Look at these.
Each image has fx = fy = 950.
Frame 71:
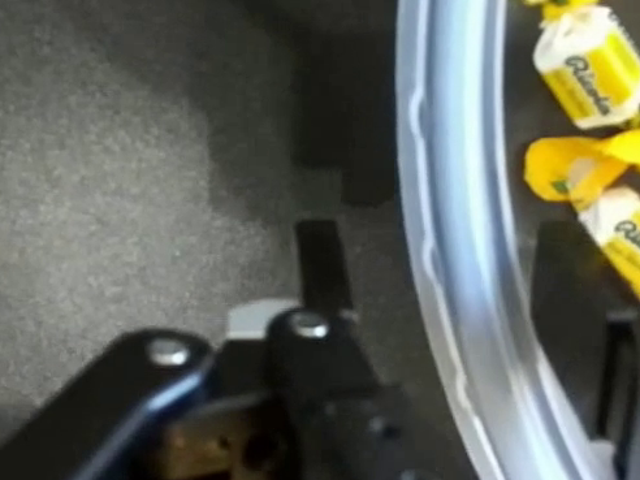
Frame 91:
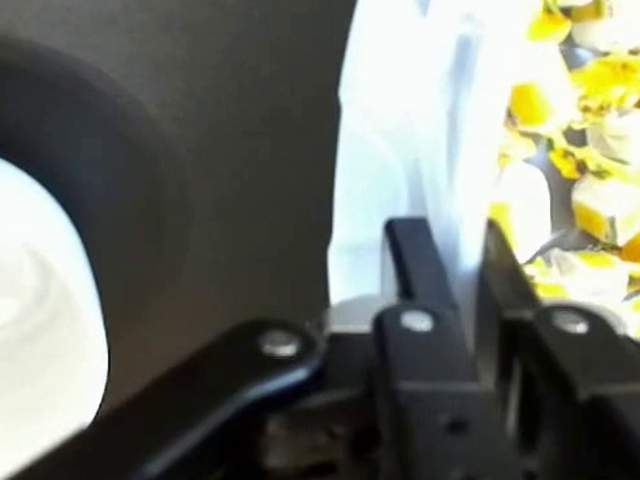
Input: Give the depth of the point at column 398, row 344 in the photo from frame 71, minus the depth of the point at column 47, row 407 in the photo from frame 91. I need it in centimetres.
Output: -20.1cm
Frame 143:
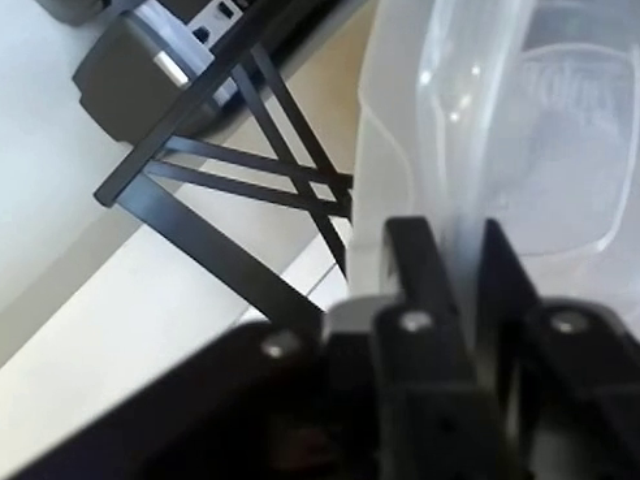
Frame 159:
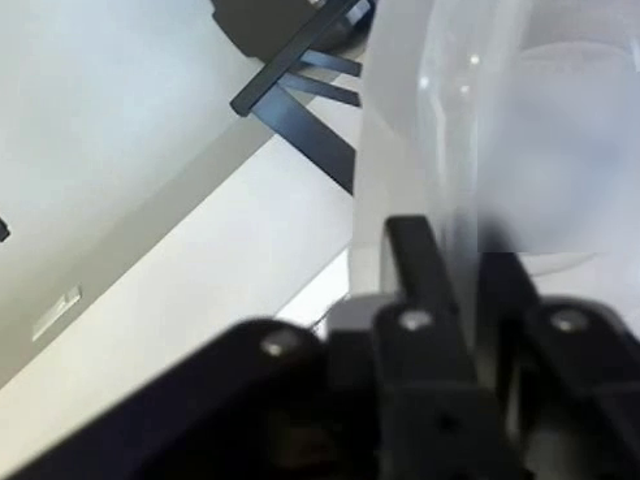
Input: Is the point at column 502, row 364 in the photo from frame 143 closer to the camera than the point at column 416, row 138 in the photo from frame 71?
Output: yes
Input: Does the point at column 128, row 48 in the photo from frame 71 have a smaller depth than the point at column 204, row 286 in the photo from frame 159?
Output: yes
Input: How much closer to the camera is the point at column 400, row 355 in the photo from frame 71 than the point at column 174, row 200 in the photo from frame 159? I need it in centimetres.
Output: 199.5cm
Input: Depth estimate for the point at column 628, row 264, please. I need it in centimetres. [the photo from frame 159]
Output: 21.5cm
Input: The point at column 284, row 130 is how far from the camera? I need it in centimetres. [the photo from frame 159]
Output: 125.8cm
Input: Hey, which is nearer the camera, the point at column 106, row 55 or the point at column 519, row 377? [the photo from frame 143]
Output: the point at column 519, row 377
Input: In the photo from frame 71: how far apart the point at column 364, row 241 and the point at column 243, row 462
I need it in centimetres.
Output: 10.2cm
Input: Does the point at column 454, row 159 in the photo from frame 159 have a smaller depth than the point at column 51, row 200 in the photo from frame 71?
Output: yes
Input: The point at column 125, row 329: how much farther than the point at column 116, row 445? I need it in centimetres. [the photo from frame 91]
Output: 36.8cm
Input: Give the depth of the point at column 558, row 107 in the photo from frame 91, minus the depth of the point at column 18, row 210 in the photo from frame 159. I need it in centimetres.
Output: -191.3cm
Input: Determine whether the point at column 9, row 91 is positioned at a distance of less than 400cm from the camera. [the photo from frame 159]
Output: yes
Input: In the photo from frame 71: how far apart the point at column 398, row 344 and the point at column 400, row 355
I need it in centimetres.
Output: 0.3cm
